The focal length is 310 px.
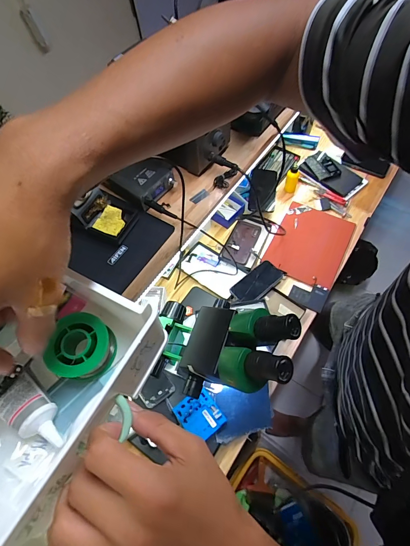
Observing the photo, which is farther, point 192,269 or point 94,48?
point 94,48

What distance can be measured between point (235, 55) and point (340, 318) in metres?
0.614

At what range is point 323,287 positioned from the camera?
781 millimetres

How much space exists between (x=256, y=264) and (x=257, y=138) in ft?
1.018

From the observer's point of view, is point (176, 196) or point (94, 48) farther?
point (94, 48)

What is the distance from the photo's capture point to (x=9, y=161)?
15.2cm

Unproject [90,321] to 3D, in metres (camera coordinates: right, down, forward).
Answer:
(-0.101, 0.043, 0.270)

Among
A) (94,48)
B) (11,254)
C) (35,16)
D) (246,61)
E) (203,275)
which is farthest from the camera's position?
(94,48)

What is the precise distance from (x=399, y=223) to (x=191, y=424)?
1.168m

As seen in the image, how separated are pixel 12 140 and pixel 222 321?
394 millimetres

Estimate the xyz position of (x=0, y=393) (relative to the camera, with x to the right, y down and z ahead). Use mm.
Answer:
(-162, 96, 243)

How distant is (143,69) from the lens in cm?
18.8

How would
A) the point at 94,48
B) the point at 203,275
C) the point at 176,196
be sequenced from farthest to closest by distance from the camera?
the point at 94,48
the point at 203,275
the point at 176,196

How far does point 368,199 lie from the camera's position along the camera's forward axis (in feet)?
2.868

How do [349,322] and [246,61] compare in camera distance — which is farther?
[349,322]

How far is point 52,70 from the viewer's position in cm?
151.2

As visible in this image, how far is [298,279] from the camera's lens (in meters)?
0.804

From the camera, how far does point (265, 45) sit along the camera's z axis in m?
0.224

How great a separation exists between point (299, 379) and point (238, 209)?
2.719ft

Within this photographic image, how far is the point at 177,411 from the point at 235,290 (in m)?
0.311

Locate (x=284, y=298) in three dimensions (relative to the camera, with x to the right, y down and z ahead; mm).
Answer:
(201, 65, 779)

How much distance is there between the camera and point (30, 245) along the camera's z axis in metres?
0.159

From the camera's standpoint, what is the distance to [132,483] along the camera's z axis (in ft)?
0.581
